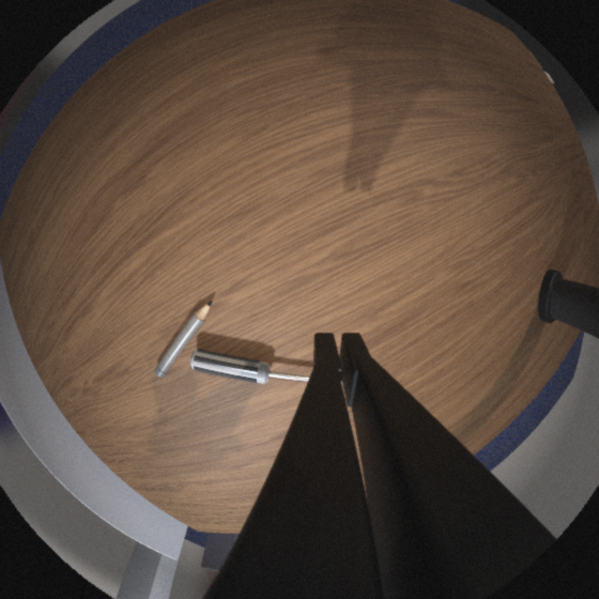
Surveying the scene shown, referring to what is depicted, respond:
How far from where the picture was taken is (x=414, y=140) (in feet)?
0.498

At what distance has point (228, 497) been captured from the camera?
251 millimetres

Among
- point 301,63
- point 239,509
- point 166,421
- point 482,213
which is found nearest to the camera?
point 301,63

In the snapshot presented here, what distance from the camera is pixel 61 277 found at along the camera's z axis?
0.533ft

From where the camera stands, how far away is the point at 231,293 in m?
0.178

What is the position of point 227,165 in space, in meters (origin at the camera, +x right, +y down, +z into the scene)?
(-0.061, -0.113, 0.154)

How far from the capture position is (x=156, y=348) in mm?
186

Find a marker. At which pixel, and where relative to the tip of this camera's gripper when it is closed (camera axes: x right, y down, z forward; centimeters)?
[182, 340], offset (-12.0, 1.4, 7.9)

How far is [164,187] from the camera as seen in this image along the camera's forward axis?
154 mm

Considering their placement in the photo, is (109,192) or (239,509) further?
(239,509)

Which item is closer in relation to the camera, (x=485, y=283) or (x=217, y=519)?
(x=485, y=283)

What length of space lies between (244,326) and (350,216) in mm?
129

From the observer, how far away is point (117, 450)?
0.229 m

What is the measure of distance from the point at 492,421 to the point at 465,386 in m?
0.177

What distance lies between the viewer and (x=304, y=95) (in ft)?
0.459

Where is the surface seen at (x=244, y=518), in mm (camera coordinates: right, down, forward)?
(-112, 444, 275)

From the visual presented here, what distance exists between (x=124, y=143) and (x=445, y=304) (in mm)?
380

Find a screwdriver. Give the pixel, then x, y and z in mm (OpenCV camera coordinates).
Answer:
[236,367], at (-52, 57, 172)

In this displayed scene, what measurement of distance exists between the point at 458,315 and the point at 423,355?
0.059 metres
